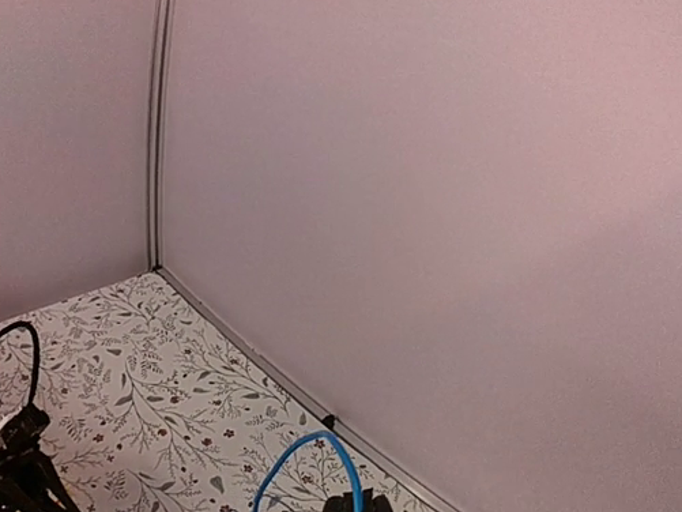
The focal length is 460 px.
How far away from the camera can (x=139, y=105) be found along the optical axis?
90.9 cm

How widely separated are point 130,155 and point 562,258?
88.7 cm

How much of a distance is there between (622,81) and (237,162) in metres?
0.61

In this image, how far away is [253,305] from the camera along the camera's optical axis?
85.4 centimetres

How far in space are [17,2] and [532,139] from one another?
870 millimetres

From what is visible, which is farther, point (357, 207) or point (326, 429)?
point (326, 429)

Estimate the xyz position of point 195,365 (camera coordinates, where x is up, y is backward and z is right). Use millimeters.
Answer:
(-199, -810, -269)

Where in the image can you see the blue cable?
[341, 454]

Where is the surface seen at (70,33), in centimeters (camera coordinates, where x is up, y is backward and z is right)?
(43.2, -72.1, -52.0)

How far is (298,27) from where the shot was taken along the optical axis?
24.45 inches

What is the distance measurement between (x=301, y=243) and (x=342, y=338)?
161mm

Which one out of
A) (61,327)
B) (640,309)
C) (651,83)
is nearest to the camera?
(651,83)

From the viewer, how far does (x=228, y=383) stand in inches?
30.98

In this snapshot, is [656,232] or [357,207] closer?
[656,232]

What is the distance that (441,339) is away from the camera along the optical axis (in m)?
0.58

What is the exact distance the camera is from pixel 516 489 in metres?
0.55

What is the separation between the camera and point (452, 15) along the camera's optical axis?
0.47m

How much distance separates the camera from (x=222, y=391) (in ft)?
2.52
